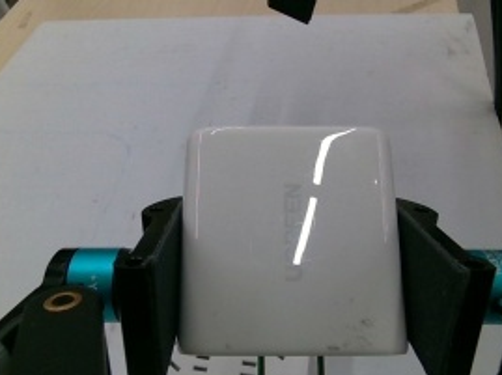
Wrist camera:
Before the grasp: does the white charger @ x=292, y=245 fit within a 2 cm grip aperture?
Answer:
no
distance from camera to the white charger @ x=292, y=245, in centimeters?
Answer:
7.5
